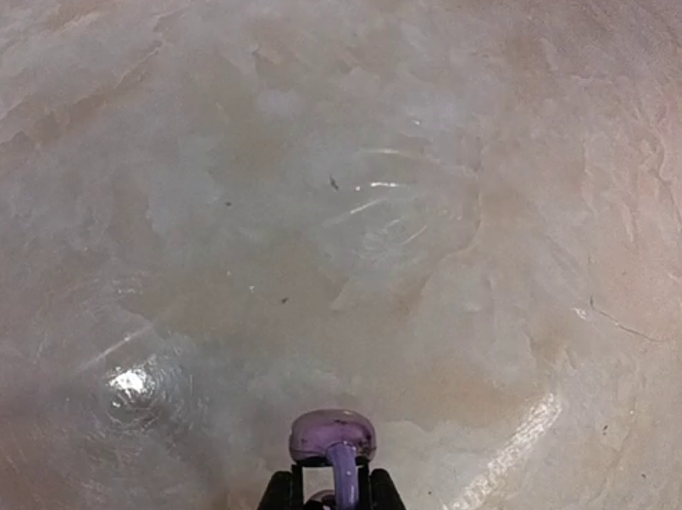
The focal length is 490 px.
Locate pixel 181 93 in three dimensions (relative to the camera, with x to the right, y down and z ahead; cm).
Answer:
(-5.8, -5.9, 16.6)

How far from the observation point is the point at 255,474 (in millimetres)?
131

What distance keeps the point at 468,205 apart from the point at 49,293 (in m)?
0.149

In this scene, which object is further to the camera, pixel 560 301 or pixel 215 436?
pixel 560 301

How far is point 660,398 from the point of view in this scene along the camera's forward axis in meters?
0.175

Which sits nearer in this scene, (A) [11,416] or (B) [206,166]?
(A) [11,416]

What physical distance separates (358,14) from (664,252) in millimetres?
183

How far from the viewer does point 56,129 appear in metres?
0.149

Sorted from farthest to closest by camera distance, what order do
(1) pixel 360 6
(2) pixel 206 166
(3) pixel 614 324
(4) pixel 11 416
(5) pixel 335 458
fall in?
(1) pixel 360 6
(3) pixel 614 324
(2) pixel 206 166
(4) pixel 11 416
(5) pixel 335 458

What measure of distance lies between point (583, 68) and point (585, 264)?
0.390 ft

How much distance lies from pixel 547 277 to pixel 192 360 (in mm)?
132

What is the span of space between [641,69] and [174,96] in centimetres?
27.0

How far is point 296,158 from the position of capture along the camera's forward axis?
168mm

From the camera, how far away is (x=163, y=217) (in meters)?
0.149

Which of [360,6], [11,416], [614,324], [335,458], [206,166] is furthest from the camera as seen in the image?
[360,6]

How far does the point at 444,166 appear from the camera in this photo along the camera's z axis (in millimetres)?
182

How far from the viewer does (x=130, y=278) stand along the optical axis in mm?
140

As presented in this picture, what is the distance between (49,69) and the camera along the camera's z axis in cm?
15.6

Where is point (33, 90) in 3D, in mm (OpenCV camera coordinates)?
(-115, -62, 151)

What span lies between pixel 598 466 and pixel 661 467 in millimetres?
41

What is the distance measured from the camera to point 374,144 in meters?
0.178

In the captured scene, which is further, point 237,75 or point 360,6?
point 360,6

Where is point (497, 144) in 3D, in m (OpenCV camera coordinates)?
(0.065, -0.046, 0.194)
